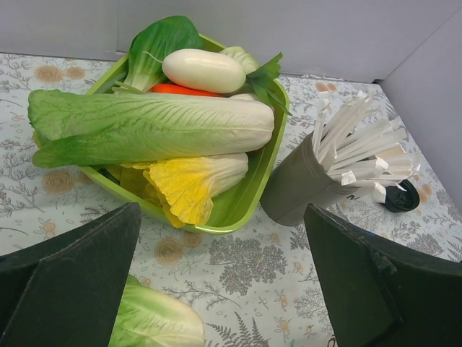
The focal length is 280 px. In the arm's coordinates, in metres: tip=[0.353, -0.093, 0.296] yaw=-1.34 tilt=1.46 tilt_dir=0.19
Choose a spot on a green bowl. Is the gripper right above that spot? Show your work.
Green bowl: at (234, 205)
Going straight down, the gripper lands at: (148, 297)
Offset right in the picture ≈ 0.111 m
Offset up in the picture ≈ 0.141 m
Picture right, in the arm's axes = (cos(yaw), sin(yaw)) = (cos(-1.34), sin(-1.34)) = (0.229, -0.973)
Picture up, in the arm's axes = (-sin(yaw), cos(yaw)) = (0.973, 0.229)
Move = offset right * picture right + offset up * picture up = 0.111 * (0.229, -0.973) + 0.141 * (0.973, 0.229) = (0.163, -0.076) m
New position = tip + move = (0.353, -0.093) + (0.163, -0.076) = (0.516, -0.169) m
Distance to move = sqrt(0.163^2 + (-0.076)^2) = 0.180 m
Lined up (within 0.02 m)? 0.180 >= 0.02, so no
